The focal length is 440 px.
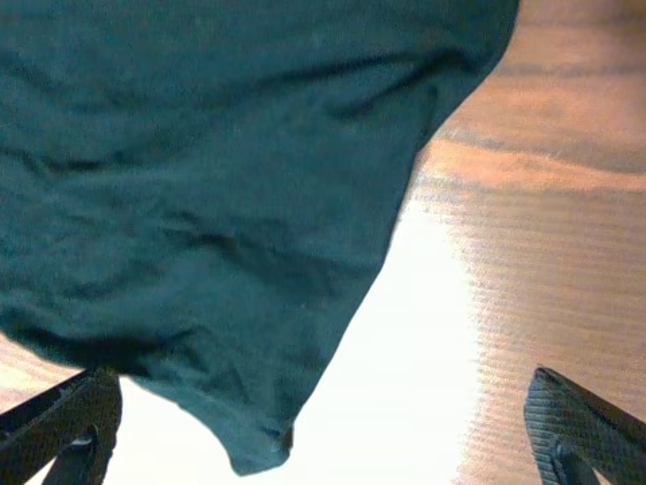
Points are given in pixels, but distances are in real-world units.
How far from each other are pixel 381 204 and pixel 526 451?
151 millimetres

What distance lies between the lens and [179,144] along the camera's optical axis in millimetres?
222

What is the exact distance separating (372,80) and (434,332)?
0.405 feet

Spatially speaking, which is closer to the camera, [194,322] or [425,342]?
[425,342]

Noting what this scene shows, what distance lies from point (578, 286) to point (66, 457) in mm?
197

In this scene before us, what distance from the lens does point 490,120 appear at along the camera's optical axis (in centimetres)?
18.0

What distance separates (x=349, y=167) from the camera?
202 millimetres

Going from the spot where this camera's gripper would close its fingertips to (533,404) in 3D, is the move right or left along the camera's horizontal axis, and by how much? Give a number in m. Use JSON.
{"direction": "right", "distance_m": 0.045}

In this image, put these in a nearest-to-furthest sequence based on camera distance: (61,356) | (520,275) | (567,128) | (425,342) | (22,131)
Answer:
(567,128) < (520,275) < (425,342) < (22,131) < (61,356)

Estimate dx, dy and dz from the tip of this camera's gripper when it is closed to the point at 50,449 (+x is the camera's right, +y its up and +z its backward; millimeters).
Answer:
(-45, 0, 23)

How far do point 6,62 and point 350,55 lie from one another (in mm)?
190

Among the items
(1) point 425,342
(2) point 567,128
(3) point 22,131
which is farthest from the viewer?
(3) point 22,131

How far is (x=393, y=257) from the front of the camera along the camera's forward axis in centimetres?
21.1

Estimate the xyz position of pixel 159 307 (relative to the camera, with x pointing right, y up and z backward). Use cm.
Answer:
(-9.7, -3.9, -25.8)

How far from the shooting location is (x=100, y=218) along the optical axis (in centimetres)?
25.0

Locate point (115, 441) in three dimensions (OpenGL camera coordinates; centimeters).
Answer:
(-4.5, -4.3, -9.3)

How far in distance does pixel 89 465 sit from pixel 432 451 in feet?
0.67

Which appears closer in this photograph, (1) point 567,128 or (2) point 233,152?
(1) point 567,128

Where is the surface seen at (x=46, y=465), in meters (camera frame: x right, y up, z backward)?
(-0.047, -0.038, -0.073)

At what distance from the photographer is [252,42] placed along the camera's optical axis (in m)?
0.20

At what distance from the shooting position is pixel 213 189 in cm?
22.5

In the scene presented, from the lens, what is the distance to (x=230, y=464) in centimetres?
28.3

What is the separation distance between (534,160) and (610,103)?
0.03 meters

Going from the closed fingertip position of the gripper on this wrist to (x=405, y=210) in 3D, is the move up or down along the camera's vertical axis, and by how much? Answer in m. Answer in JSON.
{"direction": "up", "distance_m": 0.049}

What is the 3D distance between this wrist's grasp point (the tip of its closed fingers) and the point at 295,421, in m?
0.18

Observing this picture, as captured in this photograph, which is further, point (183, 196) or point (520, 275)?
point (183, 196)

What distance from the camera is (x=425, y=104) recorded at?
185mm
